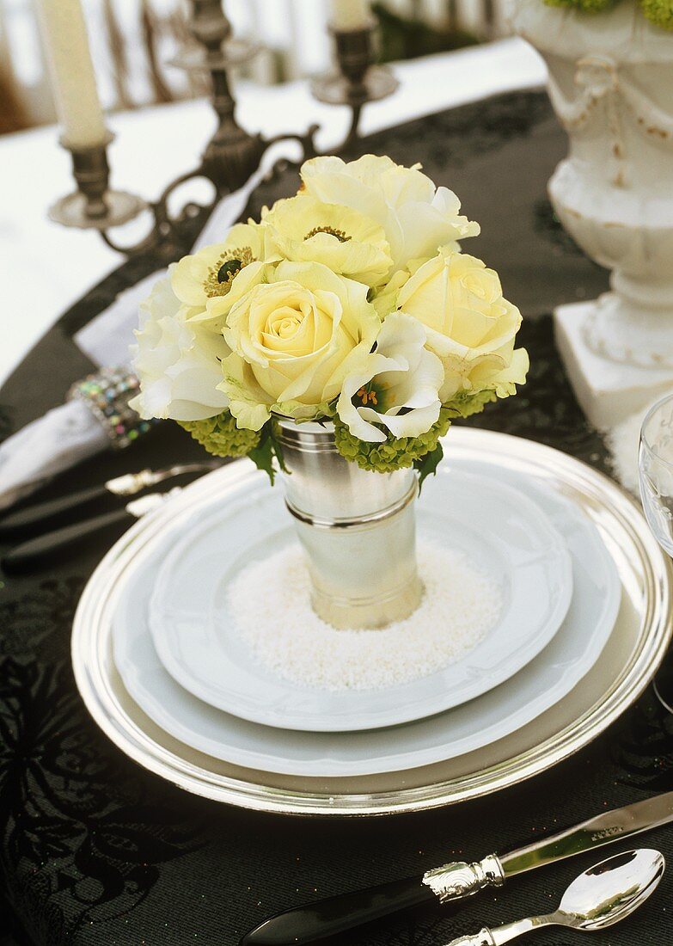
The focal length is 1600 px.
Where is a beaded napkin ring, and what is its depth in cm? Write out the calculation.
Pixel: (113, 404)
Opposite edges: (93, 375), (136, 439)
Size in pixels = √((136 − 93)² + (439 − 375)²) = 77 px
Real size ≈ 5.2 cm
Depth = focal length × real size ÷ size in pixels = 1600 × 5.2 ÷ 77 = 108.1 cm
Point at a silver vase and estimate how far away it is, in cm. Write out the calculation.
Pixel: (351, 531)
Opposite edges: (306, 425), (389, 622)
Size in pixels = √((389 − 306)² + (622 − 425)²) = 214 px
Real size ≈ 11.1 cm
Depth = focal length × real size ÷ size in pixels = 1600 × 11.1 ÷ 214 = 83.0 cm
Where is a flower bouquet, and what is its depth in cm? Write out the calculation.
Pixel: (338, 363)
Opposite edges: (333, 159), (341, 624)
Size in pixels = √((341 − 333)² + (624 − 159)²) = 465 px
Real size ≈ 21.9 cm
Depth = focal length × real size ÷ size in pixels = 1600 × 21.9 ÷ 465 = 75.4 cm
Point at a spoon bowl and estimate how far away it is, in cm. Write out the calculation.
Pixel: (610, 889)
Opposite edges: (557, 921), (663, 856)
Size in pixels = √((663 − 557)² + (921 − 856)²) = 124 px
Real size ≈ 5.6 cm
Depth = focal length × real size ÷ size in pixels = 1600 × 5.6 ÷ 124 = 72.3 cm
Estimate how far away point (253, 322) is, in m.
0.727
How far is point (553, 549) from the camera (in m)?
0.880
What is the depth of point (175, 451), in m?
1.075
